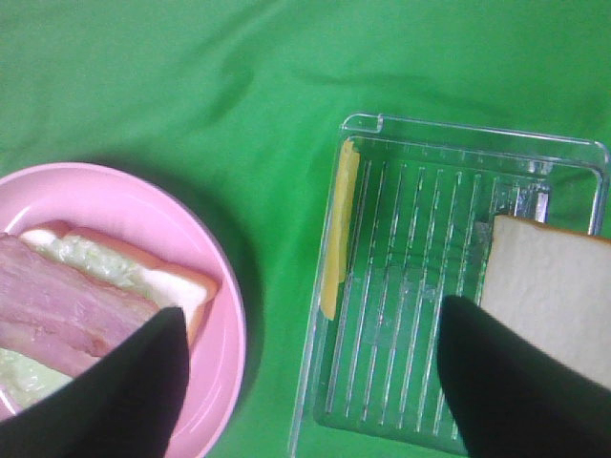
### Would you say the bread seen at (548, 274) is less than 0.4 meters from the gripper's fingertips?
yes

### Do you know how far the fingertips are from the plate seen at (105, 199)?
0.228 meters

